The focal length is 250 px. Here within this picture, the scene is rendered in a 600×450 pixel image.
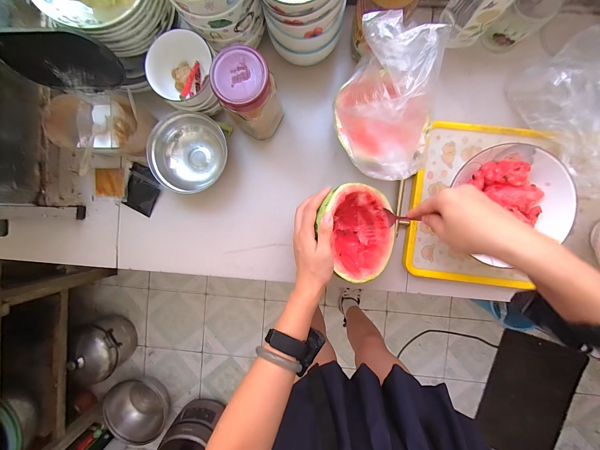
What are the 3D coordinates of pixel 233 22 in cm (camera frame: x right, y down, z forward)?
(-9.9, -30.4, 38.2)

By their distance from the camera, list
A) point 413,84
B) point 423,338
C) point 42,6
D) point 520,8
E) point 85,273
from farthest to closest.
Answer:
point 423,338 → point 85,273 → point 520,8 → point 42,6 → point 413,84

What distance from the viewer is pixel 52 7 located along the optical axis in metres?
0.35

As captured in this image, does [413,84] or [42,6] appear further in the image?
[42,6]

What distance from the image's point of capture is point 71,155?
50.7 cm

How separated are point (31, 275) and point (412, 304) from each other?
1.49m

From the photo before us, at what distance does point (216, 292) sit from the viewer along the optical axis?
4.088 ft

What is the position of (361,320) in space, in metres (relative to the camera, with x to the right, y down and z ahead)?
(0.225, 0.350, 0.937)

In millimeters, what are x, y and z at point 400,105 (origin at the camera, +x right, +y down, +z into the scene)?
(115, -137, 292)

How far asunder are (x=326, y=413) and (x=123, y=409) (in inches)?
51.70

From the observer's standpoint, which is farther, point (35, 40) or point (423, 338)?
point (423, 338)

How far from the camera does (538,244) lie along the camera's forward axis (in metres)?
0.24

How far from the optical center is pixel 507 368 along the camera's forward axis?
1165 millimetres

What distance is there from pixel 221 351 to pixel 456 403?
1.12 metres

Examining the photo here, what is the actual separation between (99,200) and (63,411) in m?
1.14

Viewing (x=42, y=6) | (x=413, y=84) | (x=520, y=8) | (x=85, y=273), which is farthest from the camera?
(x=85, y=273)

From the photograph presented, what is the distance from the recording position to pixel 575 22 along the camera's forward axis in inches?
18.38

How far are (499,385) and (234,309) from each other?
51.02 inches

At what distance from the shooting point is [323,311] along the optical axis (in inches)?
47.85

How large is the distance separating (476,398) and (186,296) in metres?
1.44

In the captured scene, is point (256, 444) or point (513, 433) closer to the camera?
point (256, 444)

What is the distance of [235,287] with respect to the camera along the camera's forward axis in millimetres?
1231

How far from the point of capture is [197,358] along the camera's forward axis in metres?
1.27
